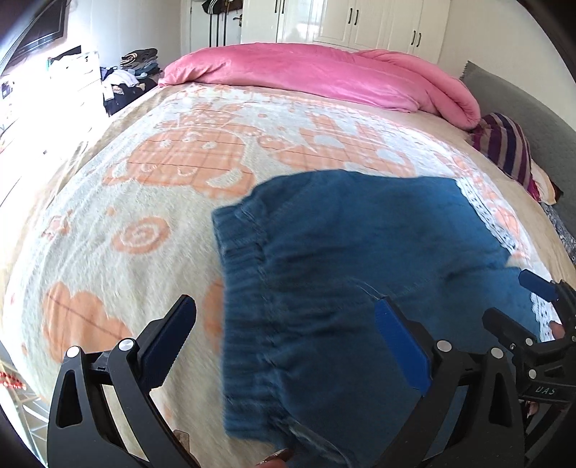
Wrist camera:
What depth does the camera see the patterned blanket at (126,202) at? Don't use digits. Twenty-three centimetres
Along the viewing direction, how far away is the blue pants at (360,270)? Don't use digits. Nineteen centimetres
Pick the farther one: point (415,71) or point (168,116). Point (415,71)
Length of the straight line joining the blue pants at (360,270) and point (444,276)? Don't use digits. Eleven centimetres
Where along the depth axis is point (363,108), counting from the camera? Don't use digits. Sixty-one centimetres
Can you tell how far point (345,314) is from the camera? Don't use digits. Sixteen centimetres
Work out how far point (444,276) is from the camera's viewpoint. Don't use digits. Twenty centimetres
